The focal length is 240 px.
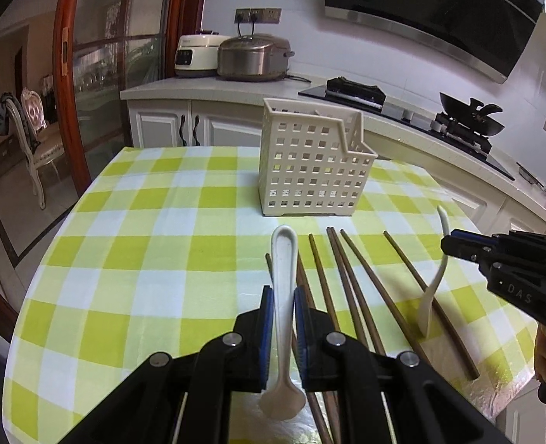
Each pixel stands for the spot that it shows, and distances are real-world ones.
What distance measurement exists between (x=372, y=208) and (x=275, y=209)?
0.580ft

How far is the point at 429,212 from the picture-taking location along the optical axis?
40.5 cm

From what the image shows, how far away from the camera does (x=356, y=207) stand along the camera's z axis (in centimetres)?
38.2

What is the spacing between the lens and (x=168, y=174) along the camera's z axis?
405 millimetres

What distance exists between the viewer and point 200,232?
0.299m

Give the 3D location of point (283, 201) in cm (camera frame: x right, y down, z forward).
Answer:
(1.4, -2.8, 32.7)

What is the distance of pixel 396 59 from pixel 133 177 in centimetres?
116.9

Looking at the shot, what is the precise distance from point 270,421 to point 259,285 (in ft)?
0.460

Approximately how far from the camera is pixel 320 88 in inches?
31.90

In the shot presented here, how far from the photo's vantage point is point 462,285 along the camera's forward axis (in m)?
0.265

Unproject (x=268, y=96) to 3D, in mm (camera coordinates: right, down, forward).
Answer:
(-17, -363, 624)

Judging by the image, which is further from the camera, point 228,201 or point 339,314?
point 228,201

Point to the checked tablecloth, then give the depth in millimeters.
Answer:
(130, 251), 261 millimeters

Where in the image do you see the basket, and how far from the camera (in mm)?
(312, 165), 290 mm

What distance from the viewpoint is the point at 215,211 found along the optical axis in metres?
0.334

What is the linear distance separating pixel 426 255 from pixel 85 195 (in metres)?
0.590

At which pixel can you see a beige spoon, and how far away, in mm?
[283, 262], 133 mm

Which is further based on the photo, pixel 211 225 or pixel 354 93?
pixel 354 93

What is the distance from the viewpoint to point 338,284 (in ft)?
0.843

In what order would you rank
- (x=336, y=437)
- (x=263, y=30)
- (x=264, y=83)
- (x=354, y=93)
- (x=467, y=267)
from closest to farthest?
(x=336, y=437) < (x=467, y=267) < (x=354, y=93) < (x=264, y=83) < (x=263, y=30)
